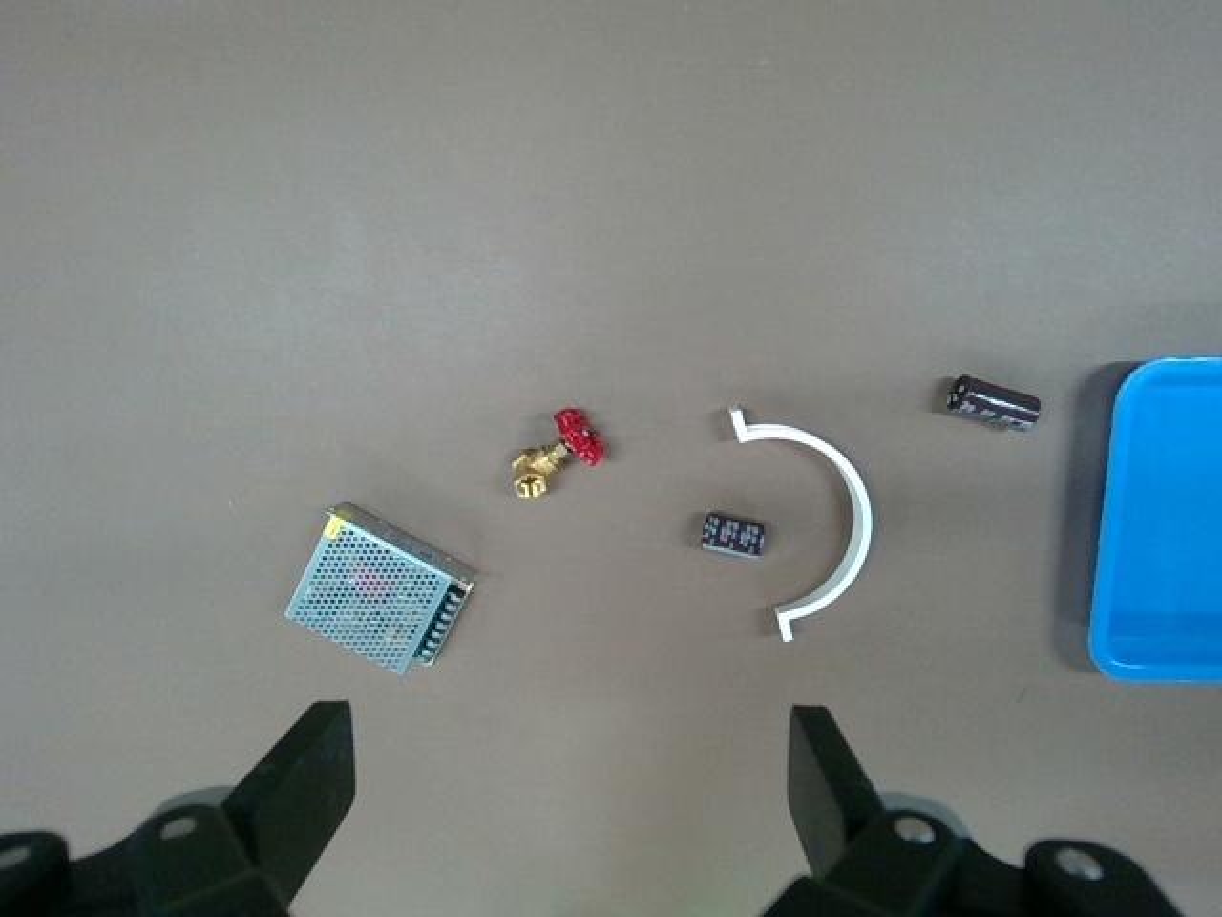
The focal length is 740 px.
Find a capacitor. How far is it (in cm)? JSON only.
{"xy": [982, 400], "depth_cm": 57.2}
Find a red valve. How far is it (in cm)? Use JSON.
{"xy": [579, 438], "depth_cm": 57.9}
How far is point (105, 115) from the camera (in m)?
0.579
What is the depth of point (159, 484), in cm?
62.8
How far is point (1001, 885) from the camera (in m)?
0.100
